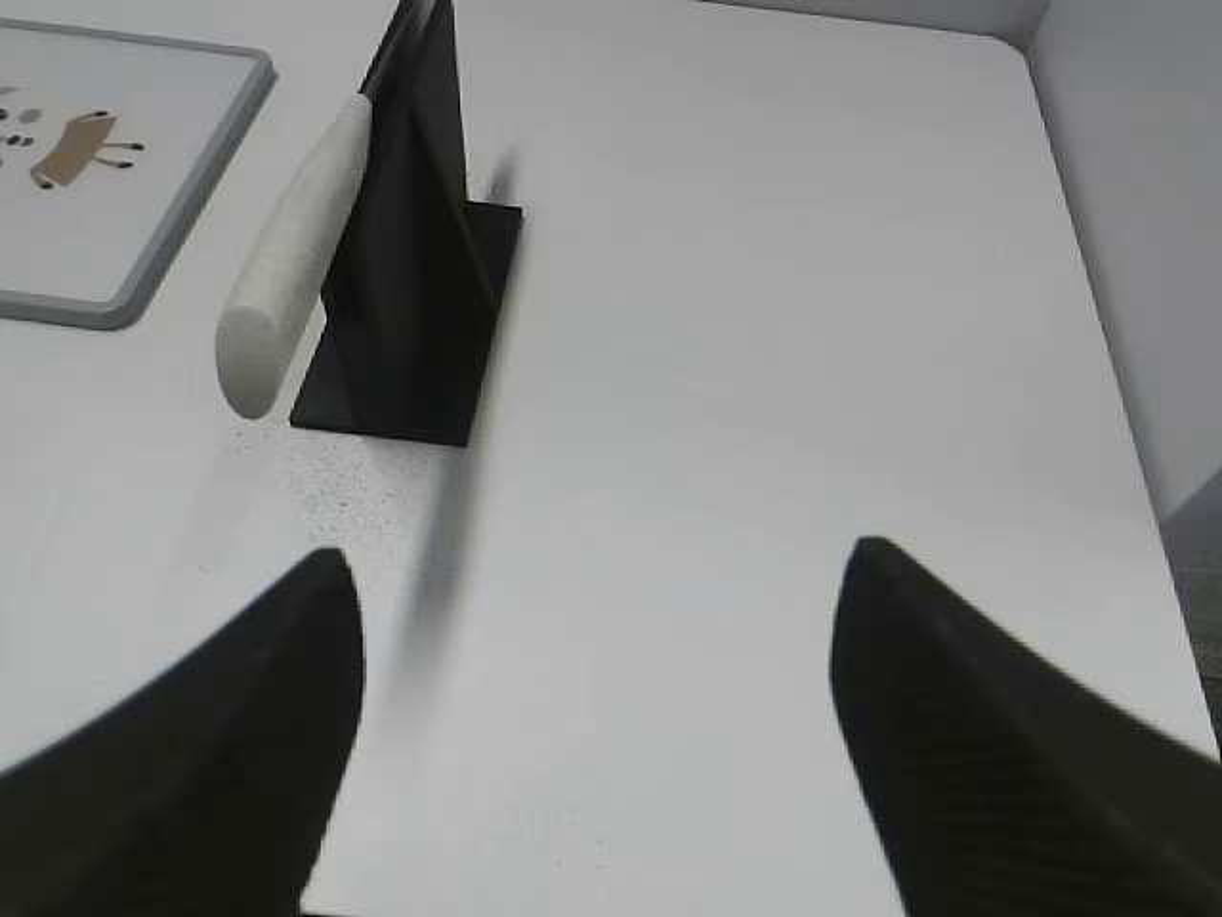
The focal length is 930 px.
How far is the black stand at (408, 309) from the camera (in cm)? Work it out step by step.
Physical size ≈ 16.7 cm
Edges: (380, 437), (458, 82)
Apparent size = √((458 - 380)² + (437 - 82)²) = 363 px
Distance = focal length · physical size / apparent size = 930 · 16.7 / 363 = 42.8 cm
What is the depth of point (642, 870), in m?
0.316
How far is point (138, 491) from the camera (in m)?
0.389
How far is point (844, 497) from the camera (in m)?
0.407
